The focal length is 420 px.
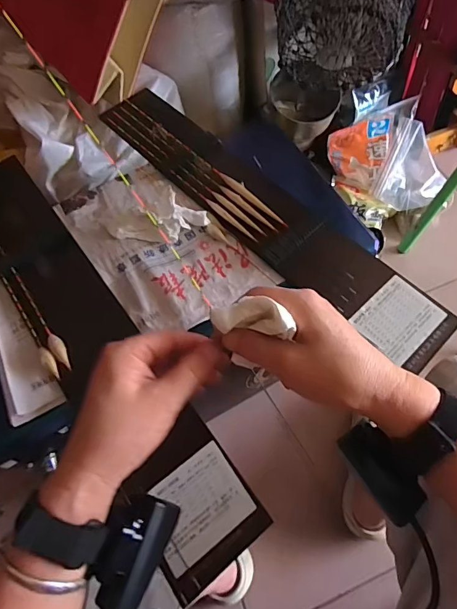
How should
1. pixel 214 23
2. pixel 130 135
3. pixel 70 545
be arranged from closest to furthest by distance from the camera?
pixel 70 545
pixel 130 135
pixel 214 23

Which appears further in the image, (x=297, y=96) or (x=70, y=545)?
(x=297, y=96)

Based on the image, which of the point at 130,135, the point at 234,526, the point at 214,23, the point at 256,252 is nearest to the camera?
the point at 234,526

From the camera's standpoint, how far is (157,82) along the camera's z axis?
832 millimetres

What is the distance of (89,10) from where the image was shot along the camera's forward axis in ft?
2.38

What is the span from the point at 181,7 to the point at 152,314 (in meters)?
0.67

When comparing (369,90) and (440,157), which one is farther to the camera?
(440,157)

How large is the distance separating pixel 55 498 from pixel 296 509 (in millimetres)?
791

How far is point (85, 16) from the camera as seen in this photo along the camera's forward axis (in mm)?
724

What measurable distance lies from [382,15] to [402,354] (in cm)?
57.7

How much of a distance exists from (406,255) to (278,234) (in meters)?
0.56

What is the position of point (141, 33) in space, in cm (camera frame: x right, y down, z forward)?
(-15.6, -48.5, 71.5)

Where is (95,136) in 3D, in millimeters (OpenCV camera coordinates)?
(-270, -345, 849)

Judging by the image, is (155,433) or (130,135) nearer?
(155,433)

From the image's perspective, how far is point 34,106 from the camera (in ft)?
2.87

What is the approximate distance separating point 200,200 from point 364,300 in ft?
0.86

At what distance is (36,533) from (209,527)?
0.19 m

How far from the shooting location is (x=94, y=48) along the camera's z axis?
28.33 inches

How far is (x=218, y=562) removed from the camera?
0.41 metres

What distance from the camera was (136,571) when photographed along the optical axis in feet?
1.00

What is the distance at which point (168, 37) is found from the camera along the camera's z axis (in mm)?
826

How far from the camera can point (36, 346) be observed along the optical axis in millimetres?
512

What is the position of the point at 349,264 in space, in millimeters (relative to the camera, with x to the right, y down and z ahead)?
(152, -50, 512)
